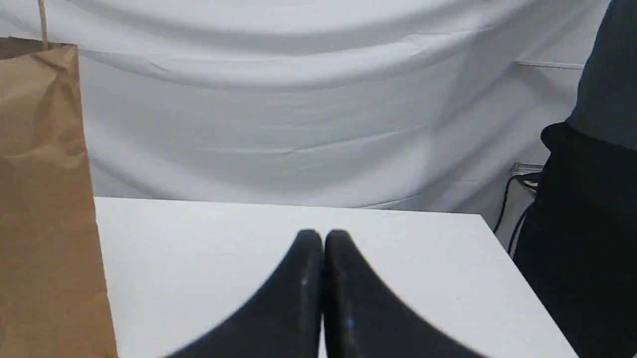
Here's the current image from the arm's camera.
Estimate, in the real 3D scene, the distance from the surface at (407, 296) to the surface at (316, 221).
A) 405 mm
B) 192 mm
B
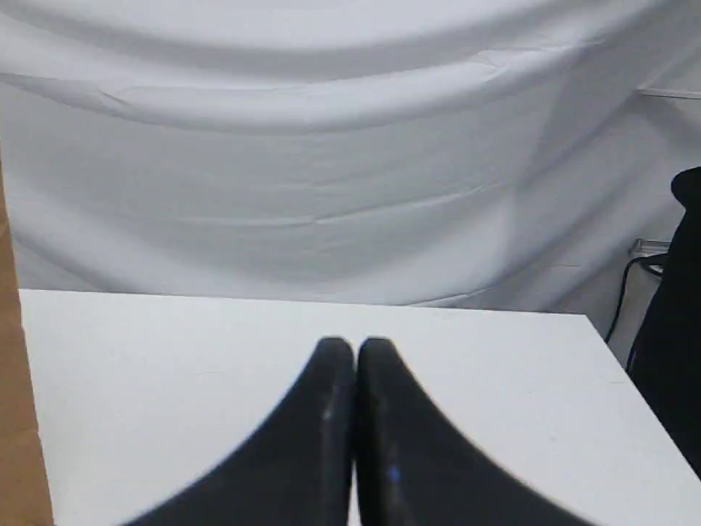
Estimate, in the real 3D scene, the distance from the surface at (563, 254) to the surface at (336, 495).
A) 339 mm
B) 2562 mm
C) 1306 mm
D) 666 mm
C
